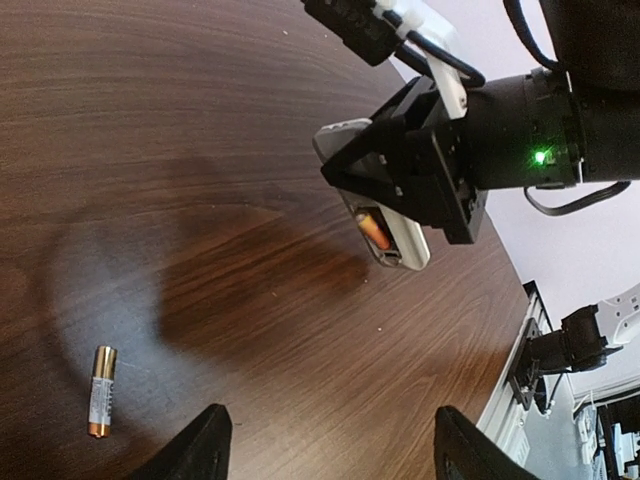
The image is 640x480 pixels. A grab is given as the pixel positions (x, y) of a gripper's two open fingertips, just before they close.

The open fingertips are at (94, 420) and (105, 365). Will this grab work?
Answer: No

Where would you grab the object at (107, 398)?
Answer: [[69, 385], [133, 399]]

